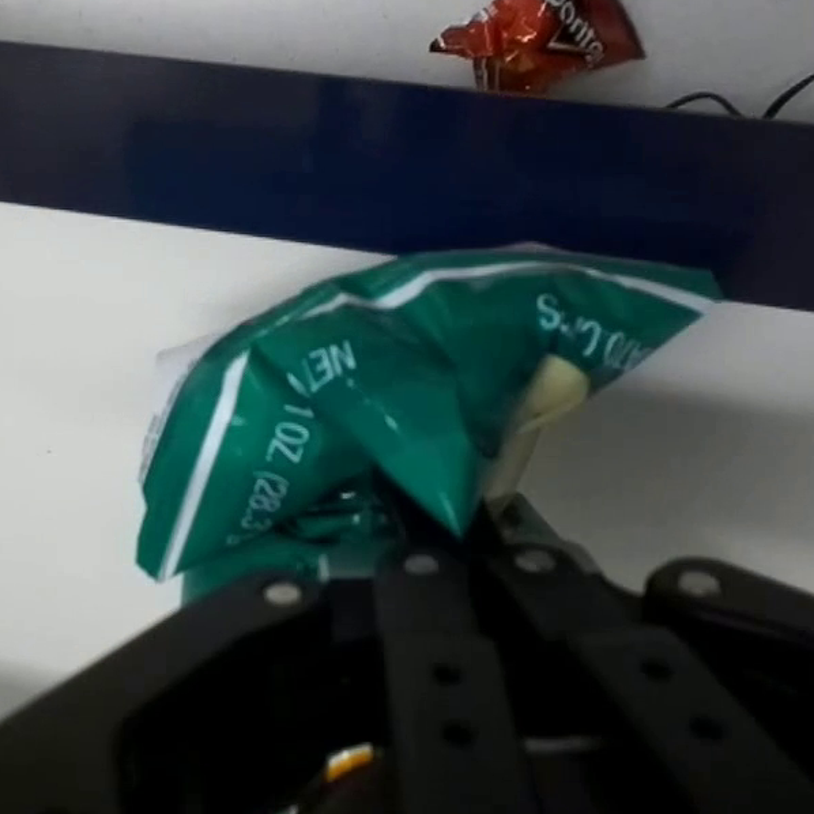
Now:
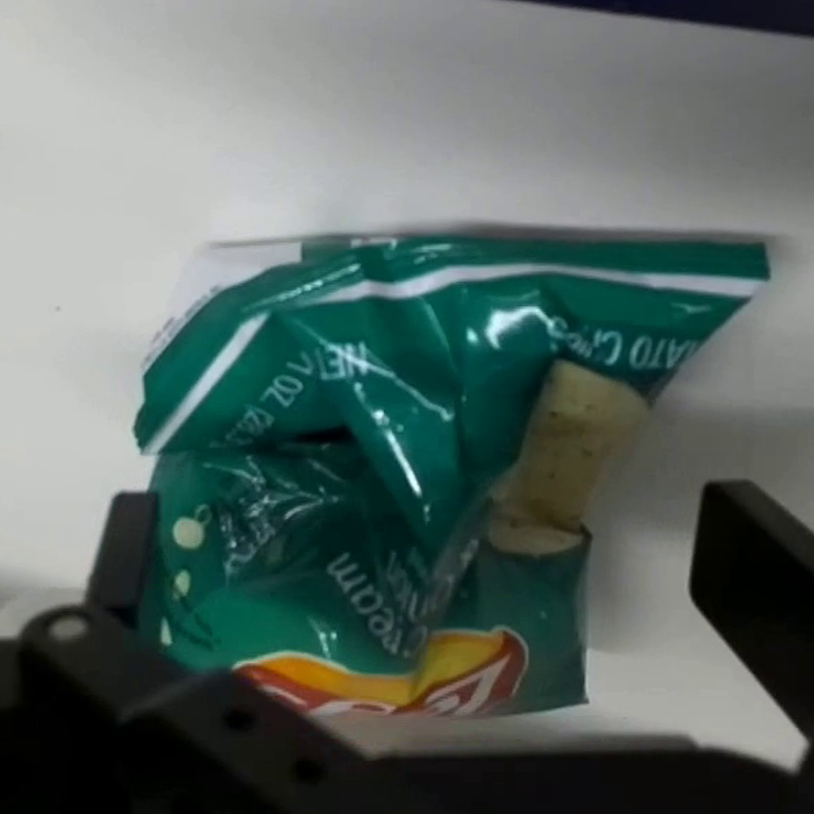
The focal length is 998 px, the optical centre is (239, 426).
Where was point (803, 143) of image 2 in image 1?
hidden
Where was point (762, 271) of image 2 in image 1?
moved
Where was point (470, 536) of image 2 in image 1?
moved
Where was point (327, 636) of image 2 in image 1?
hidden
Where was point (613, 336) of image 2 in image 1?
moved
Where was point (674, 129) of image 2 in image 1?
hidden
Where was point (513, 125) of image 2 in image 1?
hidden
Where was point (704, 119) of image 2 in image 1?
hidden
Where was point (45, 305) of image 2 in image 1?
[47, 450]
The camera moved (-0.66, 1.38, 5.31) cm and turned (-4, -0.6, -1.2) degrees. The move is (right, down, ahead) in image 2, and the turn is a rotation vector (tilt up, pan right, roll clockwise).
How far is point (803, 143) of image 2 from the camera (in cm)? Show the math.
Match in image 1: hidden, so can't triangulate
Depth by eye: about 15.2 cm
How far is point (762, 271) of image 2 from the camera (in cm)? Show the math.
Match in image 1: it moved, so can't triangulate
Depth by eye: about 16.5 cm
